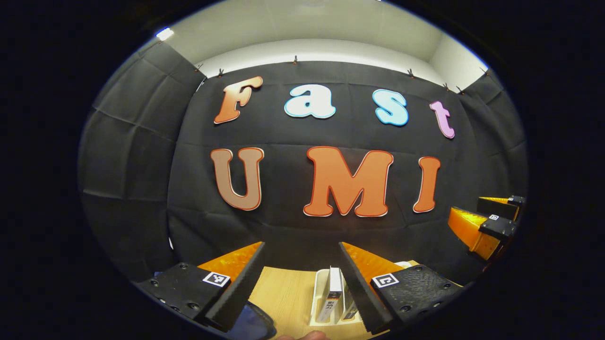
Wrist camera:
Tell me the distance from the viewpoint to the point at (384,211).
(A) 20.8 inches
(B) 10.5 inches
A
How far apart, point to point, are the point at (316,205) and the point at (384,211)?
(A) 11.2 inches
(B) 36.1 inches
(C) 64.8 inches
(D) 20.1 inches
A
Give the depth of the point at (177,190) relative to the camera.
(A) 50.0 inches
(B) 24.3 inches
B
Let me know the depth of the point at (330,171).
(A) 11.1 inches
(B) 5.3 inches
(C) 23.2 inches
C
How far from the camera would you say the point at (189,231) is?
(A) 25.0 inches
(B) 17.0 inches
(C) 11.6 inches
A
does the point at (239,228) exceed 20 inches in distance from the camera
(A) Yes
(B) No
A
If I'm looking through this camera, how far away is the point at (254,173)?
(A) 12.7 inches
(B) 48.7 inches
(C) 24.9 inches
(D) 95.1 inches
C
